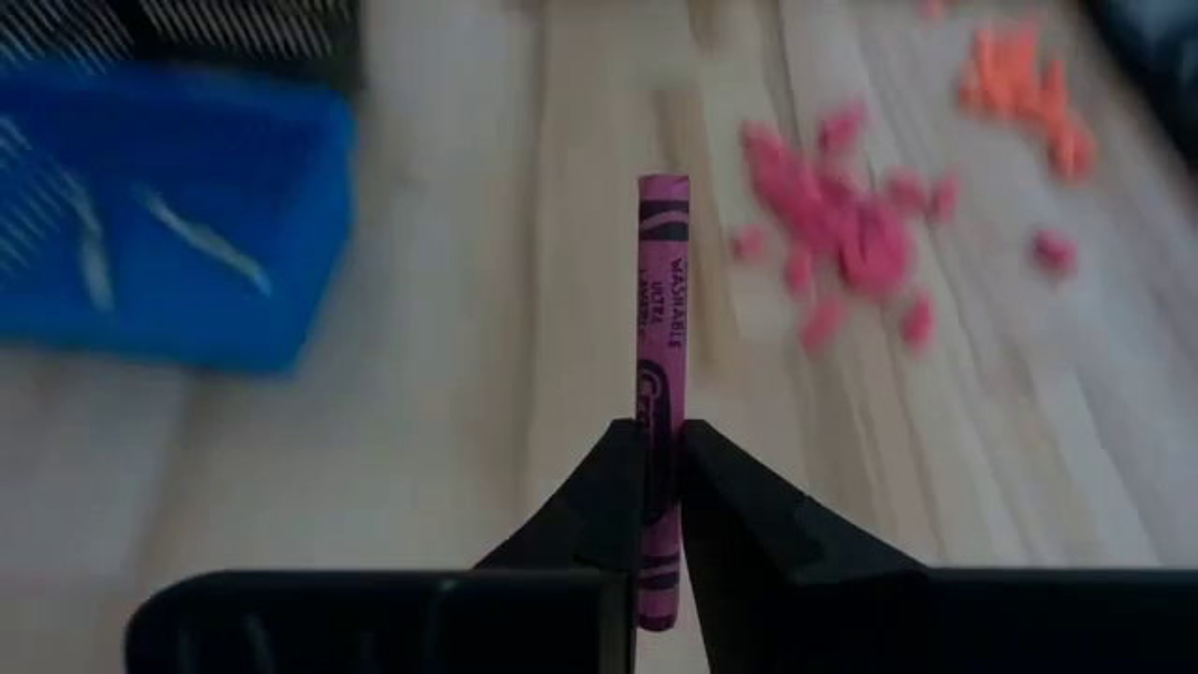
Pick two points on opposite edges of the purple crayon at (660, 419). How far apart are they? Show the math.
Real size ≈ 7.7 cm
Opposite edges: (657, 631), (665, 175)
Size in pixels = √((665 − 657)² + (631 − 175)²) = 456 px
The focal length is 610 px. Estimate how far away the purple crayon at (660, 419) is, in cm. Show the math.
Distance from the camera = focal length × real size ÷ size in pixels = 610 × 7.7 ÷ 456 = 10.3 cm
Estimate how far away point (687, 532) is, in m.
0.10
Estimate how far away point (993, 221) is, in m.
0.33
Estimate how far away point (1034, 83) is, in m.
0.38
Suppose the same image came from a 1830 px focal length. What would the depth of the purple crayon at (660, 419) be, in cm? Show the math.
Distance from the camera = focal length × real size ÷ size in pixels = 1830 × 7.7 ÷ 456 = 30.9 cm
